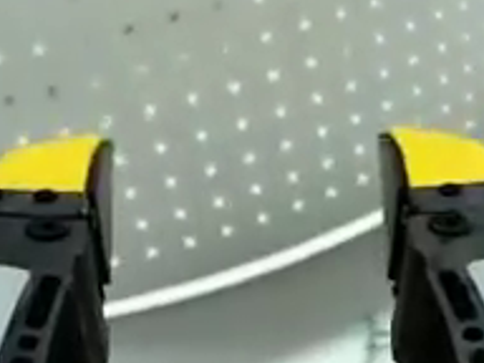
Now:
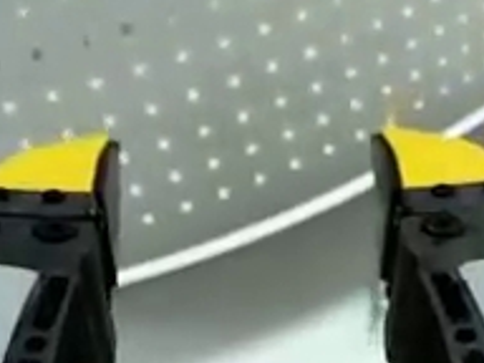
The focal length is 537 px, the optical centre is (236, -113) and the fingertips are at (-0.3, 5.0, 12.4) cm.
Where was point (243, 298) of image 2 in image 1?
[243, 331]
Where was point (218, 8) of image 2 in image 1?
[229, 54]
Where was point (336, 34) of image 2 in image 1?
[343, 81]
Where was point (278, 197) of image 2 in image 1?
[280, 237]
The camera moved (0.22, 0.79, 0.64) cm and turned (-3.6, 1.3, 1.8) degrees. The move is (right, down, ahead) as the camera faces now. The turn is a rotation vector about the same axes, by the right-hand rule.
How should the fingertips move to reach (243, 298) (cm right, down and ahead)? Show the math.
Same point in image 1: (243, 331)
Lens distortion: too large to triangulate
Depth by eye ≈ 25.8 cm
Right of the camera ≈ 0.4 cm
Down from the camera ≈ 25.2 cm
From the fingertips = (right, down, depth) − fingertips = (0.4, 25.2, 25.8) − (-0.3, 5.0, 12.4) = (0.7, 20.2, 13.4) cm
If I closed now, would that point be between the fingertips? no
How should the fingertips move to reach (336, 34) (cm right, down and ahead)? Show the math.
Same point in image 1: (343, 81)
Lens distortion: too large to triangulate
Depth by eye ≈ 32.9 cm
Right of the camera ≈ 6.3 cm
Down from the camera ≈ 9.4 cm
From the fingertips = (right, down, depth) − fingertips = (6.3, 9.4, 32.9) − (-0.3, 5.0, 12.4) = (6.6, 4.4, 20.5) cm
If I closed now, would that point be between the fingertips? no
